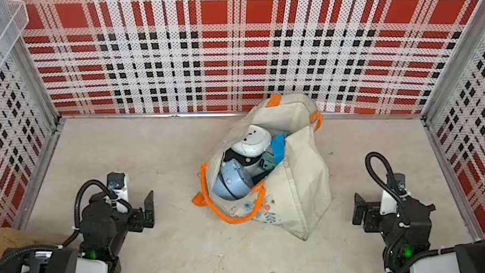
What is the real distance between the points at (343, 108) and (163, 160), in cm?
59.4
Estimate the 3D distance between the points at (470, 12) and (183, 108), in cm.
82.7
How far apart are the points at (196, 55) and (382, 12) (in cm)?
49.9
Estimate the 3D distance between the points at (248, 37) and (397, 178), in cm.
53.5
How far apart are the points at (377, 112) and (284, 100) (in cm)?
43.6
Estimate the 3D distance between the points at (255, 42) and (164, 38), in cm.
24.7
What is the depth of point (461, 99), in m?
1.117
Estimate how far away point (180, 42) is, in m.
1.084
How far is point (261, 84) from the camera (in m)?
1.214
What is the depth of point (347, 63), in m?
1.147
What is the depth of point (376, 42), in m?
1.084
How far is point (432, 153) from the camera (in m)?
1.140
